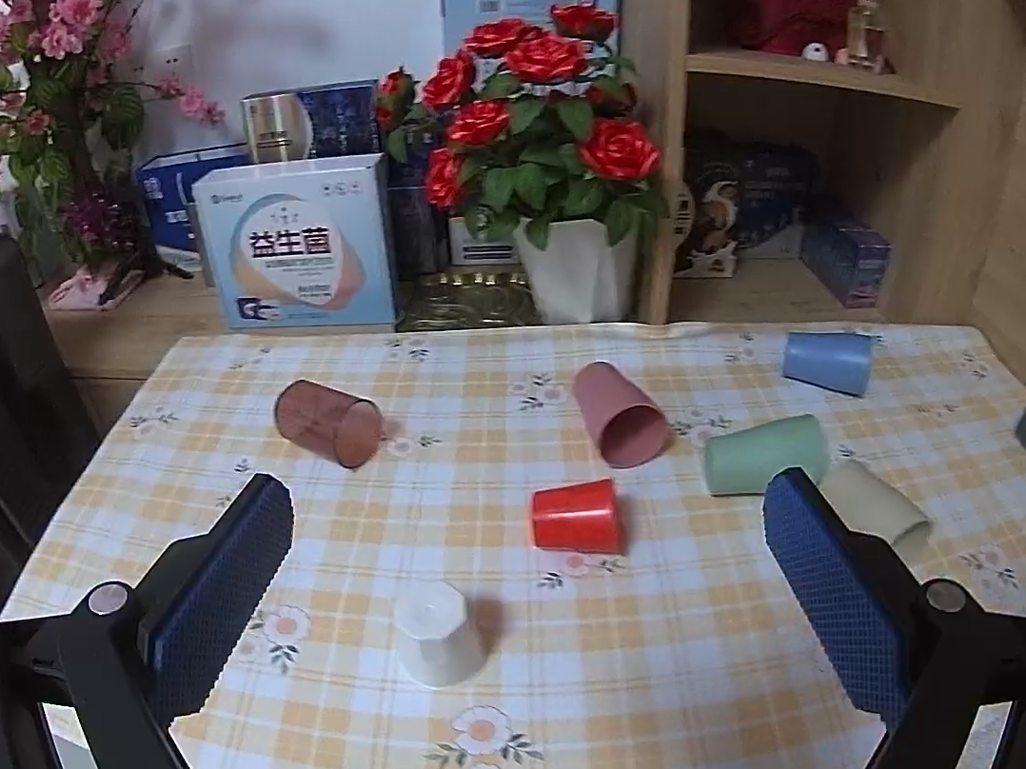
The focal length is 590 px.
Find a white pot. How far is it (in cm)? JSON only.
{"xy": [577, 266], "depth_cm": 70.6}
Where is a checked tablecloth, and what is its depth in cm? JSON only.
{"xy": [624, 703], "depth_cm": 33.2}
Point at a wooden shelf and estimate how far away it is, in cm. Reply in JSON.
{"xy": [782, 67], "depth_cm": 57.9}
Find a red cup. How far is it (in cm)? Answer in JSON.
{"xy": [574, 515], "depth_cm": 43.0}
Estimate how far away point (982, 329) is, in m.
0.709
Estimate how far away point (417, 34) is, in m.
0.897
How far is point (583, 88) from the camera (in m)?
0.565
